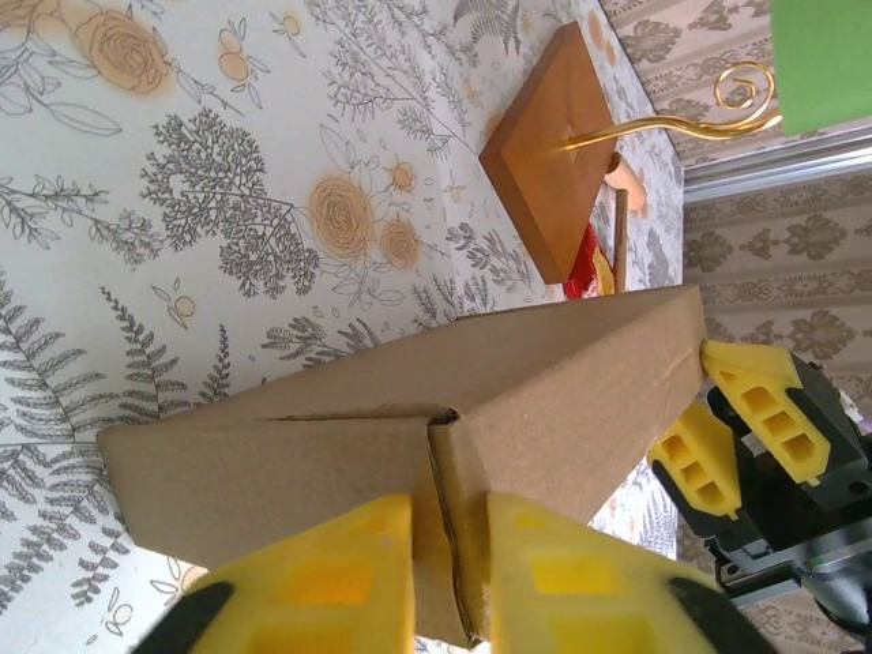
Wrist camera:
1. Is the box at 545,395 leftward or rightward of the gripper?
Right
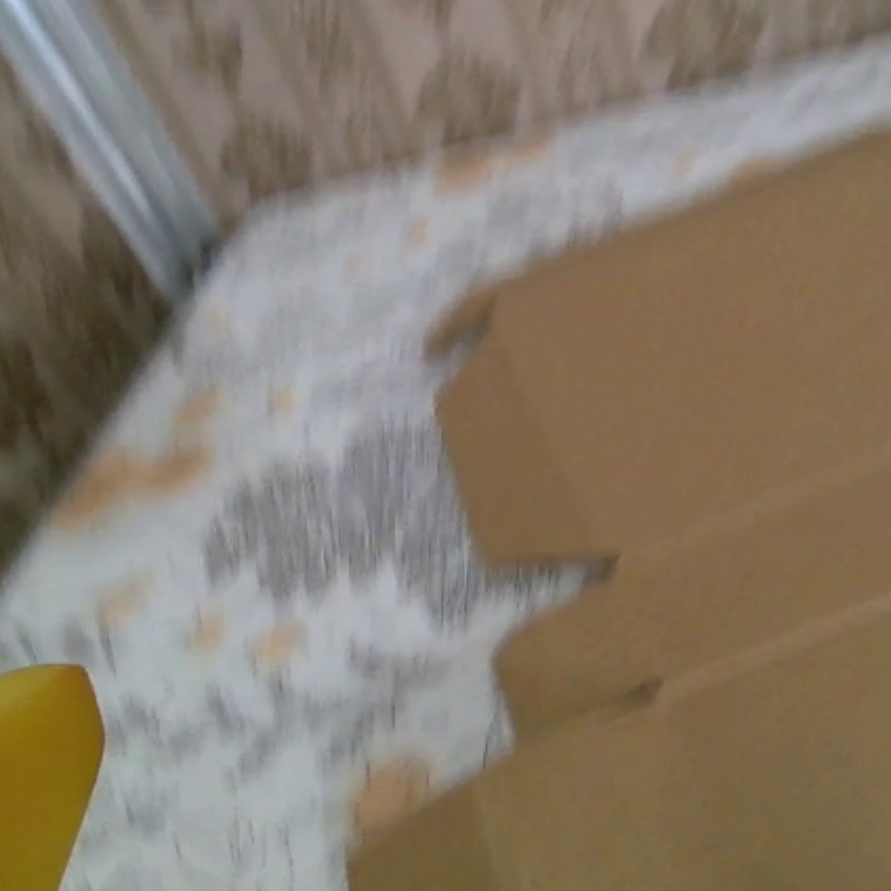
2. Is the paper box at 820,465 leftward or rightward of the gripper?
Right
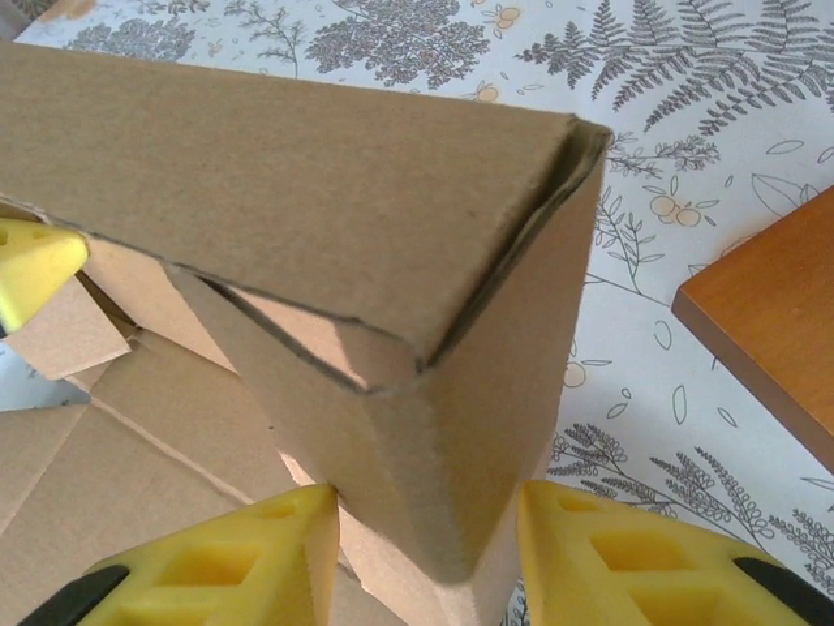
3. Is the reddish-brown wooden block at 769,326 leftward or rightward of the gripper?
Right
